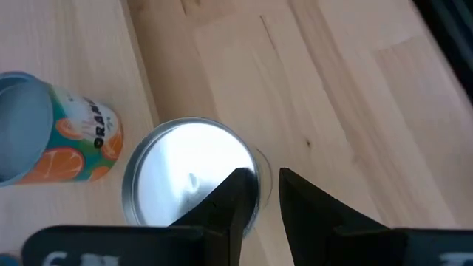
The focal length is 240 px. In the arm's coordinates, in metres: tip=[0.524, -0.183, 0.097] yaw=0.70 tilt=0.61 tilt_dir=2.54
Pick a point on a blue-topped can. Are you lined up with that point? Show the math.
Blue-topped can: pixel (44, 140)
Going straight down, the gripper lands at: (260, 177)
Error right in the picture ≈ -0.112 m
Error up in the picture ≈ 0.020 m
Picture right, in the arm's axes = (cos(yaw), sin(yaw)) = (cos(0.70), sin(0.70)) = (0.765, 0.644)
Picture up, in the arm's axes = (-sin(yaw), cos(yaw)) = (-0.644, 0.765)
Move = error right × picture right + error up × picture up = -0.112 × (0.765, 0.644) + 0.020 × (-0.644, 0.765) = (-0.099, -0.057) m
Target = tip + move = (0.524, -0.183) + (-0.099, -0.057) = (0.425, -0.240) m
Distance to move = √((-0.099)² + (-0.057)²) = 0.114 m
Lined up (within 0.02 m)? 0.114 ≥ 0.02, so no
